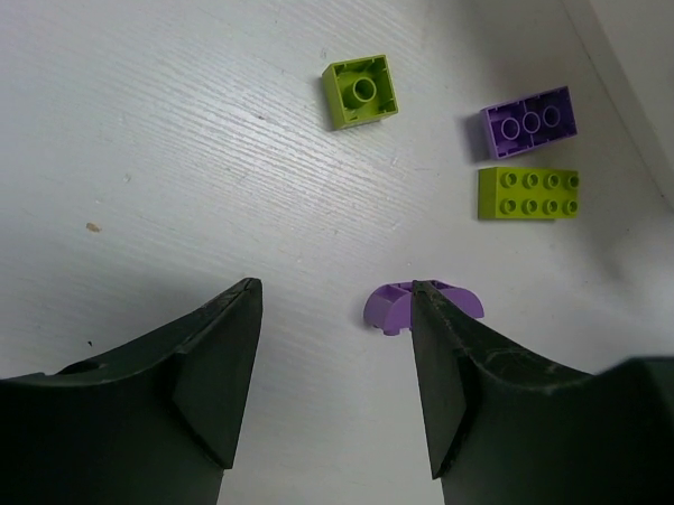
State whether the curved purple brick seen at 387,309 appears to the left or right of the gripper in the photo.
right
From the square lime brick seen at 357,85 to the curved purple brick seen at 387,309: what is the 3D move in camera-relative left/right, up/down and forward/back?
0.016 m to the right, 0.121 m down, 0.000 m forward
